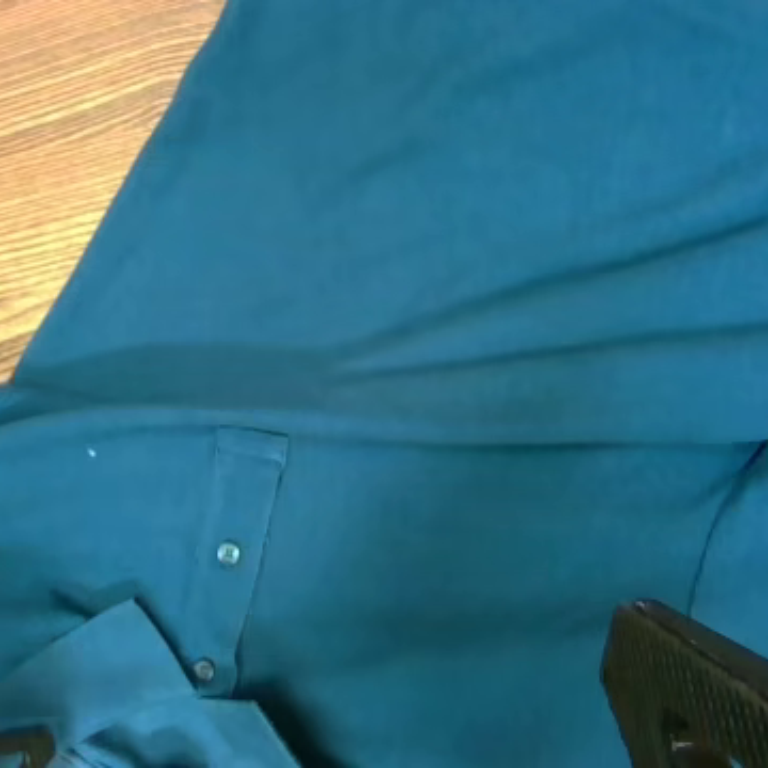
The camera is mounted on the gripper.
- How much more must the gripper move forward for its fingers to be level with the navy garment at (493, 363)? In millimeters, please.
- 239 millimeters.
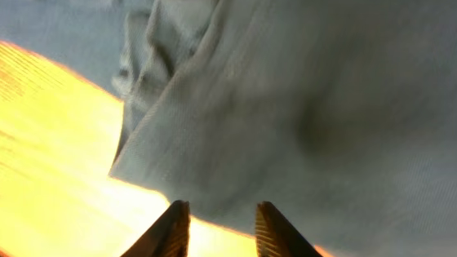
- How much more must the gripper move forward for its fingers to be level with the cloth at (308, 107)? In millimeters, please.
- 75 millimeters.
